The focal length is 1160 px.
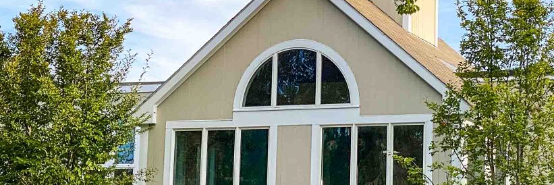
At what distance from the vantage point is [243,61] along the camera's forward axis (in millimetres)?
22524

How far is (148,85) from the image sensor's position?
87.3 ft

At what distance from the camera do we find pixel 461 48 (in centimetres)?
1834

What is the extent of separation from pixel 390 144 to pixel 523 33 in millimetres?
4284

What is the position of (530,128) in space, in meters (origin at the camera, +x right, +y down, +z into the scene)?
(3.88, 0.55, 17.77)

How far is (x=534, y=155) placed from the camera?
1767 cm

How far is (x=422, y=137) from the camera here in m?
21.0

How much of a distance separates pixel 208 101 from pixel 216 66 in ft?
2.31

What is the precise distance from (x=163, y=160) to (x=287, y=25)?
3.54m

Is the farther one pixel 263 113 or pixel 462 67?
pixel 263 113

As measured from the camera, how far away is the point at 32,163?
19402 millimetres

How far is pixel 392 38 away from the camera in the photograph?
2142 centimetres

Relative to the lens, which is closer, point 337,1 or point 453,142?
point 453,142

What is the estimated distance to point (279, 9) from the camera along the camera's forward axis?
2253 cm

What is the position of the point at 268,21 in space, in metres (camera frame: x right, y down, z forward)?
(-0.17, -1.38, 22.55)

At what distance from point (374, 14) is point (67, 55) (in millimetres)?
6712

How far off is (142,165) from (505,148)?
7882 millimetres

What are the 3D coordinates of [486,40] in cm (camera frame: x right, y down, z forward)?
(329, -82, 1814)

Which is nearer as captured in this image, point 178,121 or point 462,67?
point 462,67

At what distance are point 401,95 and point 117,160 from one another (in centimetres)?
544

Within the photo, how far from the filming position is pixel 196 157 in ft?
74.3
